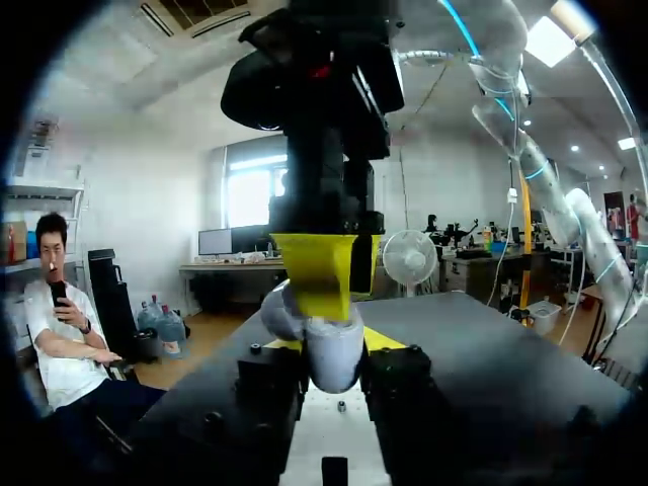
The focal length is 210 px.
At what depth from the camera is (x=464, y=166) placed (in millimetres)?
2497

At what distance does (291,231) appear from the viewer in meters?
0.072

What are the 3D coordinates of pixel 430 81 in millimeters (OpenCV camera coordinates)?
(1069, -1832, 1629)

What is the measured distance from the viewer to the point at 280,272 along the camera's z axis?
2.293 meters

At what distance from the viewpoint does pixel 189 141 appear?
2.361 meters

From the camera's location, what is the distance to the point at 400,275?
1.176 metres

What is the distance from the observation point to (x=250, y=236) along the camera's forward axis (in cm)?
265.4

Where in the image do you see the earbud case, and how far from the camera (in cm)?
(329, 349), 8.3 cm

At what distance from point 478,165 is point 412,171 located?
3.600ft

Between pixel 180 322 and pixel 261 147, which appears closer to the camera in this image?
pixel 180 322

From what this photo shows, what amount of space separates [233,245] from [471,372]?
287.6 cm

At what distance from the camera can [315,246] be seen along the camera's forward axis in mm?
70

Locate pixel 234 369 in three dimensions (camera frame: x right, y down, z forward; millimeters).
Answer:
(-175, 213, 301)

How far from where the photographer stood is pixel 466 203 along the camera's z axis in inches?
99.76

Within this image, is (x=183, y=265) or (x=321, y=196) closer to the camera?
(x=321, y=196)

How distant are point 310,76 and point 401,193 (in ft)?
9.328

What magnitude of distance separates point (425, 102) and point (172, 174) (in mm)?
3424

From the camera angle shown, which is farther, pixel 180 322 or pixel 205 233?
pixel 205 233
